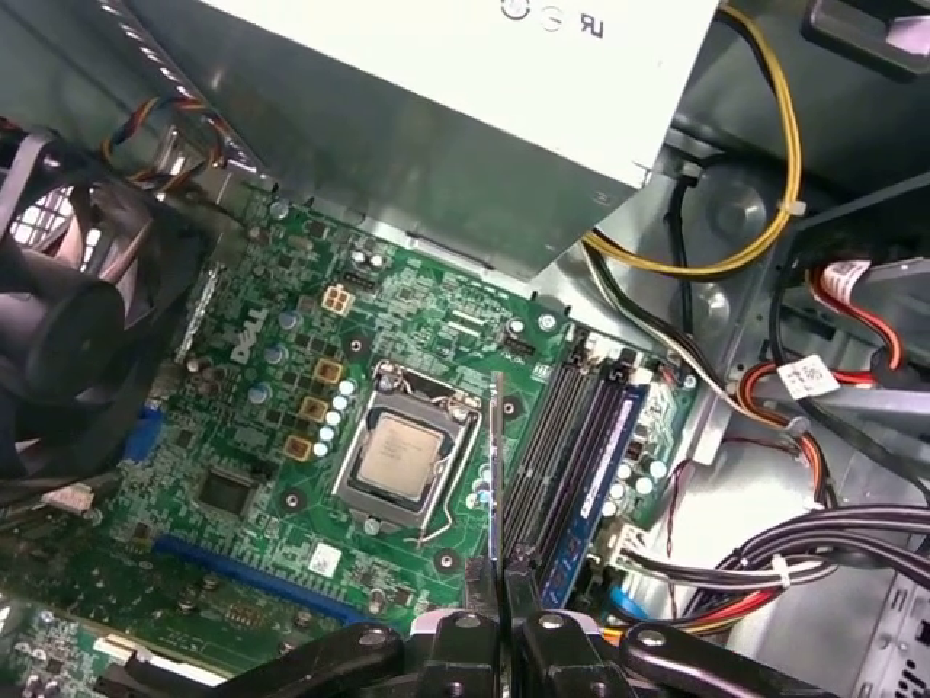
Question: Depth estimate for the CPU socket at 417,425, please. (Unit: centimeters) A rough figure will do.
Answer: Around 26 cm.

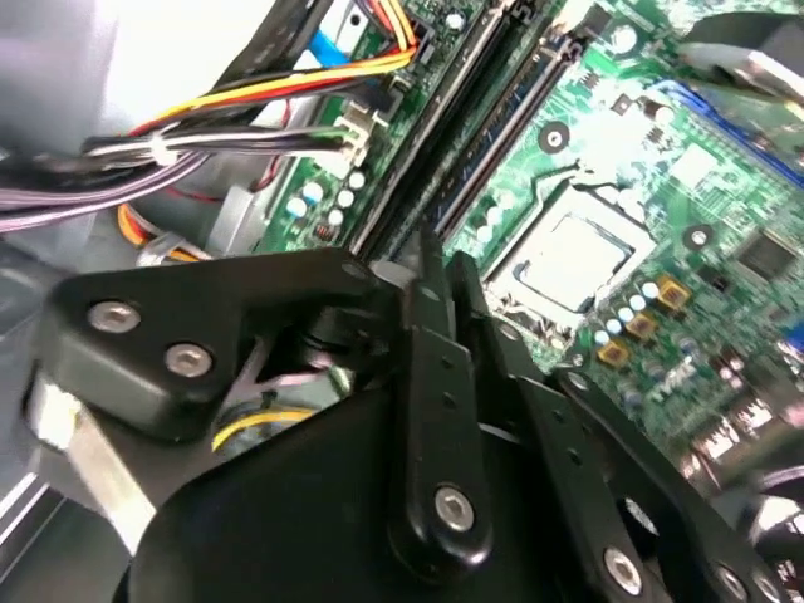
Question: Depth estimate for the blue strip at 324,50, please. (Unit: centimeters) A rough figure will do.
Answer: Around 14 cm.

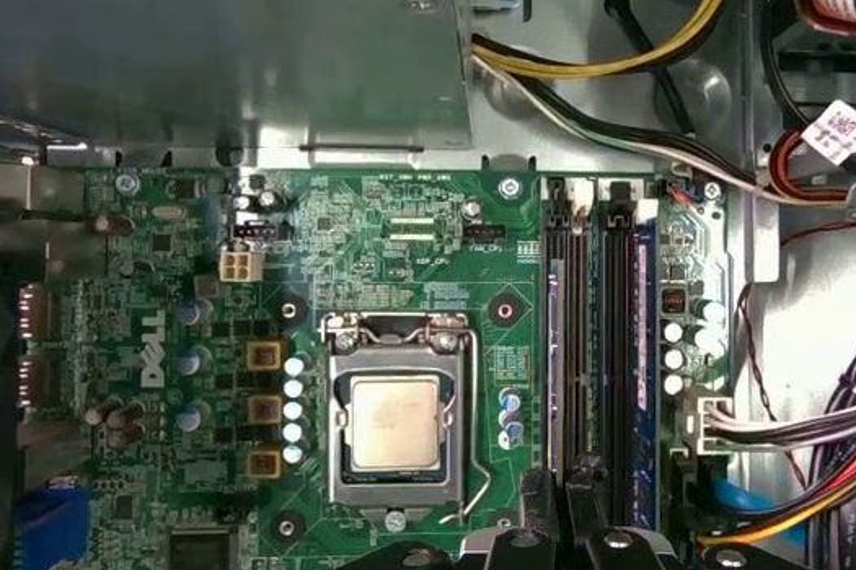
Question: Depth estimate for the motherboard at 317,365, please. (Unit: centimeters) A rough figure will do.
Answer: Around 22 cm.

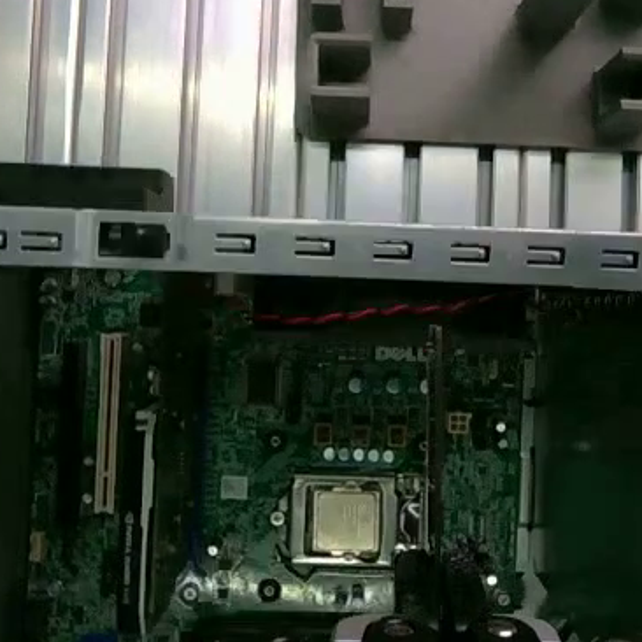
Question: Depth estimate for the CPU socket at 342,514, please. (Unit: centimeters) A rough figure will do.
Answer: Around 35 cm.

